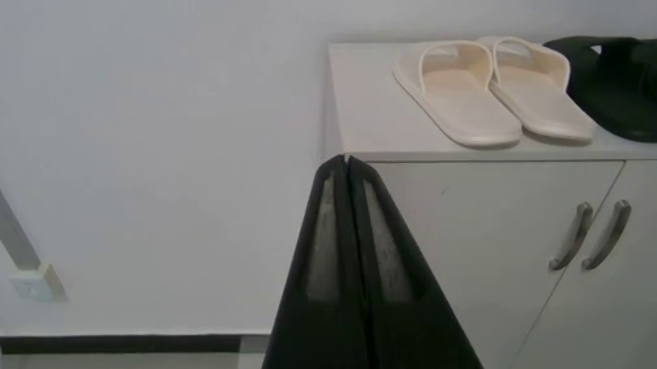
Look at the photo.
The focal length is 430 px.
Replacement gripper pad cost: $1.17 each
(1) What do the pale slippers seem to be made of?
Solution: They seem to be made of smooth rubber or foam plastic.
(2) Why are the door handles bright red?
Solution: They aren't red; they're silvery grey.
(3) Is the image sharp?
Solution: It is a little soft, but the main objects are easy to make out.
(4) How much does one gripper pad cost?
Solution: $1.17
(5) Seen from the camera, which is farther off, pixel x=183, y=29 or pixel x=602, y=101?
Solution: Pixel x=183, y=29.
